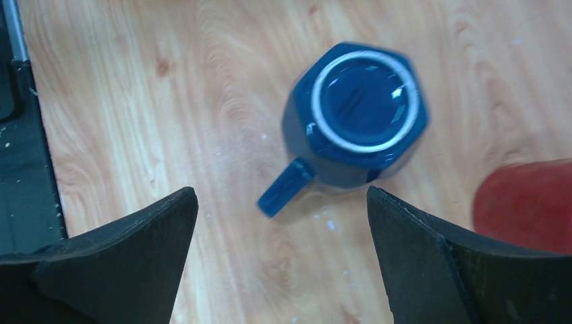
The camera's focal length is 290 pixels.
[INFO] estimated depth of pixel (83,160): 0.247 m
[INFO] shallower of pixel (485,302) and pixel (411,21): Pixel (485,302)
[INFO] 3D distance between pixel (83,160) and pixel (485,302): 0.286 m
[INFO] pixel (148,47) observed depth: 0.257 m
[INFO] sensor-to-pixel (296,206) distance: 0.235 m
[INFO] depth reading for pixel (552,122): 0.233 m
